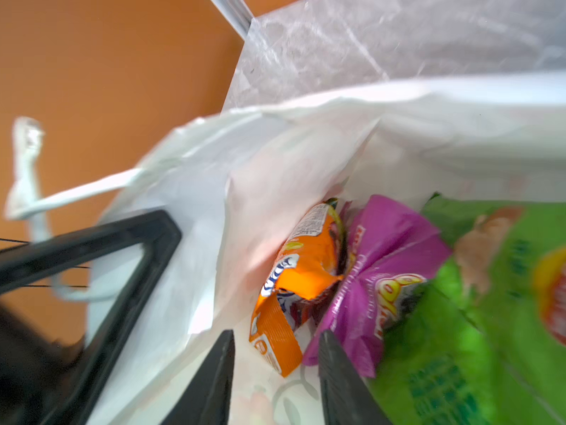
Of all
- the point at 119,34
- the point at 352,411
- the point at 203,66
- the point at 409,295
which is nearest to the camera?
the point at 352,411

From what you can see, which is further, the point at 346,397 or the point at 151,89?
the point at 151,89

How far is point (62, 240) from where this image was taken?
7.6 cm

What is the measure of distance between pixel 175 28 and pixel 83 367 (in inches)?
25.11

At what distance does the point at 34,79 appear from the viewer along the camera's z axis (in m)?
0.368

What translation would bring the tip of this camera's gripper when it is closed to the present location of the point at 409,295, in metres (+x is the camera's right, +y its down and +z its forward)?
(0.092, 0.006, 0.074)

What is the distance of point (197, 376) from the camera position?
7.0 cm

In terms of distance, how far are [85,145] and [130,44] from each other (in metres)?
0.209

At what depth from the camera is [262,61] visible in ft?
1.780

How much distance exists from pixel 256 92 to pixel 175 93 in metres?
0.194

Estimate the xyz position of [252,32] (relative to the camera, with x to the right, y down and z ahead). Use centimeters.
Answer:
(-7.7, -42.8, 59.2)

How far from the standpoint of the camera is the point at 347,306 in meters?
0.155

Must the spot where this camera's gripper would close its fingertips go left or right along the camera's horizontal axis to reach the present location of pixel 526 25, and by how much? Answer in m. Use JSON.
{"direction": "right", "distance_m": 0.290}

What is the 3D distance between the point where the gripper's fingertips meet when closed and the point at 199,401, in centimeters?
3.8

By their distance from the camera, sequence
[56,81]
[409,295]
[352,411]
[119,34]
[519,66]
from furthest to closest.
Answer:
[119,34] → [56,81] → [519,66] → [409,295] → [352,411]

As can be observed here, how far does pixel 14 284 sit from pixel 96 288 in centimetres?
2.4

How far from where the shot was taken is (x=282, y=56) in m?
0.509

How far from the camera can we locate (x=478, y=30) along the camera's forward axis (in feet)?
1.018

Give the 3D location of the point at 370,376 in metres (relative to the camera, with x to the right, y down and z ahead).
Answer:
(0.057, 0.099, 0.159)

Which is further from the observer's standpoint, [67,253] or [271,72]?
[271,72]

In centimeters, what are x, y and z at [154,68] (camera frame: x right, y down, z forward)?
(-27.8, -29.1, 49.8)

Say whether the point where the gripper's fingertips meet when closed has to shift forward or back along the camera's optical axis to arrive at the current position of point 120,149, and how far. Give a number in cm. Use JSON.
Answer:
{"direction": "forward", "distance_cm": 38.8}

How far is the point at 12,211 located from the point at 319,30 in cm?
53.8

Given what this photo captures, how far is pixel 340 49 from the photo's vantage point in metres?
0.427

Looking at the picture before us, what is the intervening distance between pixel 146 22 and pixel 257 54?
23.6 centimetres

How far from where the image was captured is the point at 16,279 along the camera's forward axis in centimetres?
6.8
